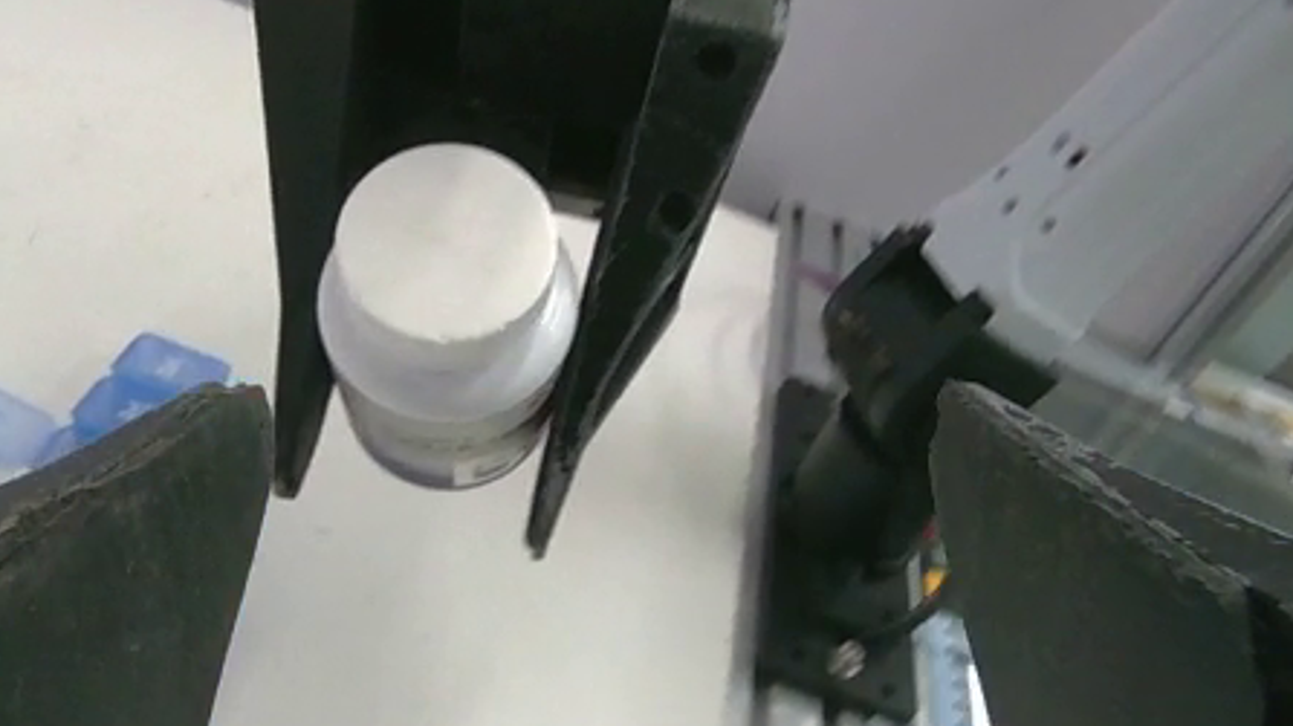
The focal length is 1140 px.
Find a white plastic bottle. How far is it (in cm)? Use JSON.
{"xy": [449, 296], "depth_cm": 19.4}
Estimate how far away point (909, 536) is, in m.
0.495
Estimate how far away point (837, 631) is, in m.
0.473
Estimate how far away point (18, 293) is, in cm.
47.0
